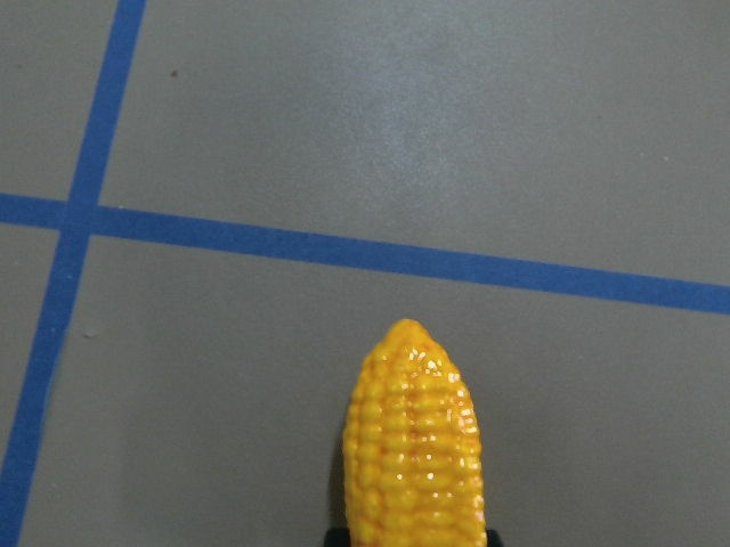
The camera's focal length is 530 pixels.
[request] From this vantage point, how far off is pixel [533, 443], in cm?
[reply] Seen from the camera, pixel [533, 443] lies at a depth of 17.0 centimeters.
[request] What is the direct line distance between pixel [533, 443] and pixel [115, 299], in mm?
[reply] Between pixel [533, 443] and pixel [115, 299], the distance is 143 millimeters.
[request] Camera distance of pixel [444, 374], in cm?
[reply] Looking through the camera, pixel [444, 374] is about 14.3 centimeters away.
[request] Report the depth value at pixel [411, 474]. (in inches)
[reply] Pixel [411, 474] has a depth from the camera of 5.2 inches.
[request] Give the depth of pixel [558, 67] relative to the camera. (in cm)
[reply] From the viewpoint of this photo, pixel [558, 67] is 19.8 centimeters away.
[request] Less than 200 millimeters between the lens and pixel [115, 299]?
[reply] Yep
